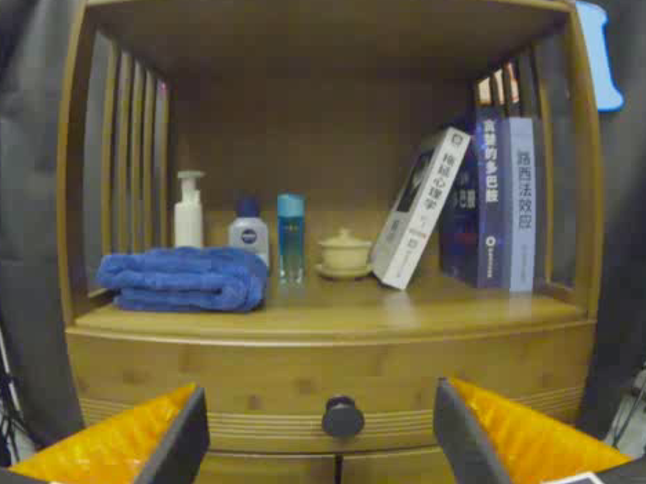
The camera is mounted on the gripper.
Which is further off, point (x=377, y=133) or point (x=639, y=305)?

Point (x=639, y=305) is deeper.

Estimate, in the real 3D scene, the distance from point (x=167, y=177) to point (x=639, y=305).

About 1143 millimeters, straight-line.

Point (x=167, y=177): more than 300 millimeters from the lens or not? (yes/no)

yes

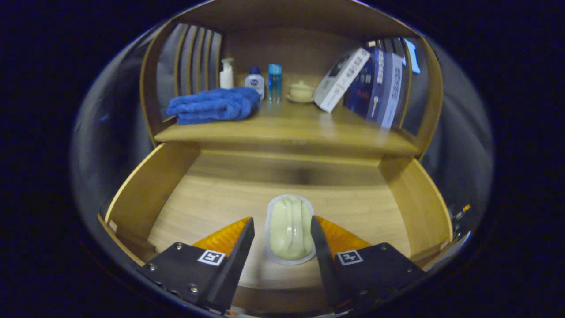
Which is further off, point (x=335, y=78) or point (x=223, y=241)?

Point (x=335, y=78) is deeper.

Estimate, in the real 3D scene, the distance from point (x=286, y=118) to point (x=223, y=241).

About 251 millimeters, straight-line.

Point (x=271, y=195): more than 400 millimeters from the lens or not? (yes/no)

no

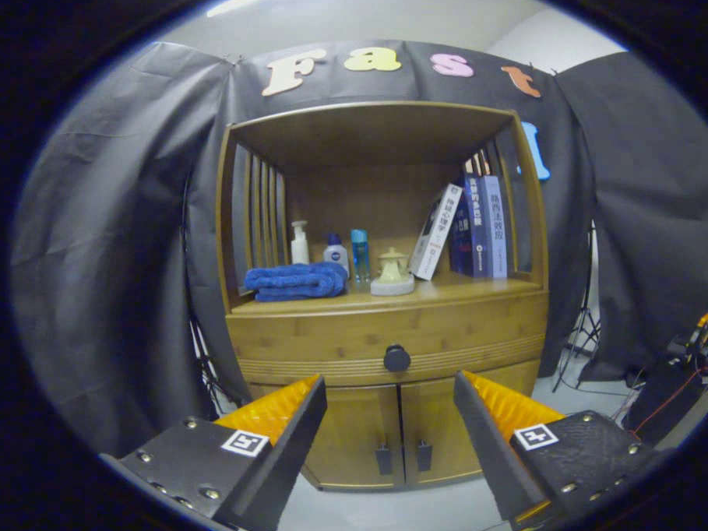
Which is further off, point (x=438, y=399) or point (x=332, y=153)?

Point (x=332, y=153) is deeper.

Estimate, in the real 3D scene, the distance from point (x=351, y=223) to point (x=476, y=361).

About 532 millimeters, straight-line.

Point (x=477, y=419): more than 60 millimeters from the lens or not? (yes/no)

yes

